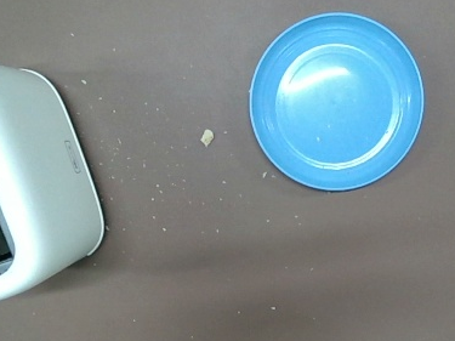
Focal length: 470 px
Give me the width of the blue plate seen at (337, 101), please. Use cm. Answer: 19.7 centimeters.
